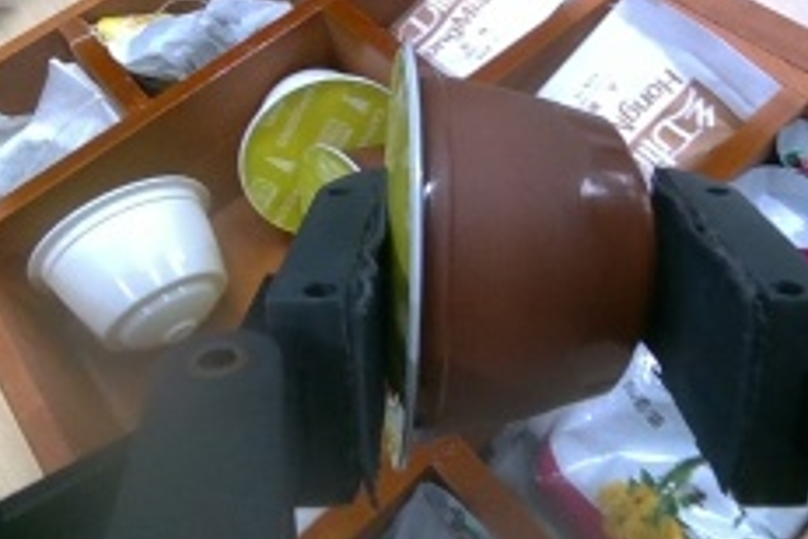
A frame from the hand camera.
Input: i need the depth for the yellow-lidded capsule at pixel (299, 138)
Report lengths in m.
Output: 0.222 m from the camera.
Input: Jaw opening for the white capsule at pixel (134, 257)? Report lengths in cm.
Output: I'd say 4.5 cm.
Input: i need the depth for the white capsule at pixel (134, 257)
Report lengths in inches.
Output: I'd say 7.9 in.
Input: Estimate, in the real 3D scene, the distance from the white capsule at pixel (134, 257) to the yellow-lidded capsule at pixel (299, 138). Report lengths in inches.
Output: They're about 2.2 in apart.
